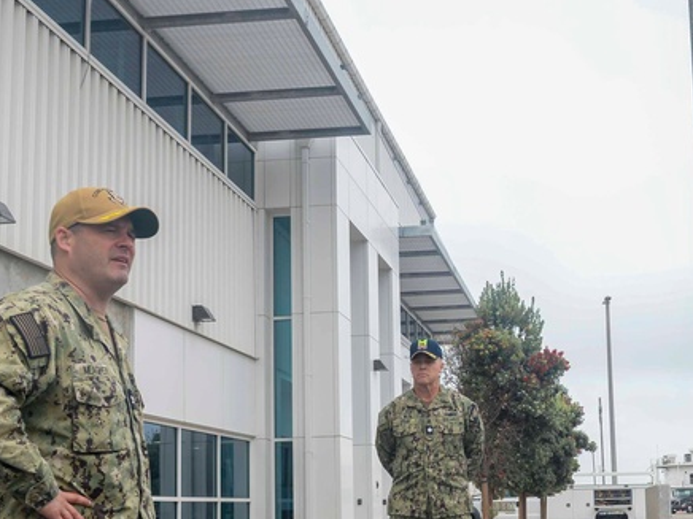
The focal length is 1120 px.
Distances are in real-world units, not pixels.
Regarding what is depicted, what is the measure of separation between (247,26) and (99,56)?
2.18m

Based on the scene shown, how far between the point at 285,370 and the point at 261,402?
32.4 inches

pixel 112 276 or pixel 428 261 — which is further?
pixel 428 261

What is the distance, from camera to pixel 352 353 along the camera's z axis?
75.3 ft

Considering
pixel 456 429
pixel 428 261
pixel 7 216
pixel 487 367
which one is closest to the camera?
pixel 456 429

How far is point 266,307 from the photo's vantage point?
2106 cm

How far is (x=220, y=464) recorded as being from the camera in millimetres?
18682

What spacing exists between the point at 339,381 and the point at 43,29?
27.9ft

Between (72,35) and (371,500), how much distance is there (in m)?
11.3

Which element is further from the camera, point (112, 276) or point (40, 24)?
point (40, 24)

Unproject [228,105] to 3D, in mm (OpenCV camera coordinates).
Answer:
(-1969, -2611, 19972)

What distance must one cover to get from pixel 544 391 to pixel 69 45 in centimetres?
816

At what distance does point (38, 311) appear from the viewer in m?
3.32

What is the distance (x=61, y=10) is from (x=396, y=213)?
13.5 m

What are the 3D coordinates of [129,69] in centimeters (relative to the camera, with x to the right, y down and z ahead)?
(-309, -274, 1722)

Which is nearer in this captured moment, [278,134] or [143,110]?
[143,110]

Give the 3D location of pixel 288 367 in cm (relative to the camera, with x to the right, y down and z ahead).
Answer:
(-105, 201, 2096)

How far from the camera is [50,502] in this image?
3.06 metres

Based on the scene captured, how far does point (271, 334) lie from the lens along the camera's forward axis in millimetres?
21057

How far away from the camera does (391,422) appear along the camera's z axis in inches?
283

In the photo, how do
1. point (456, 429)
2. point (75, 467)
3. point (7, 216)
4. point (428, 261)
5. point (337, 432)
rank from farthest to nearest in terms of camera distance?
point (428, 261), point (337, 432), point (7, 216), point (456, 429), point (75, 467)

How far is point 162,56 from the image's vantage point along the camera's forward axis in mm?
18165

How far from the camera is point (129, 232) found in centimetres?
359
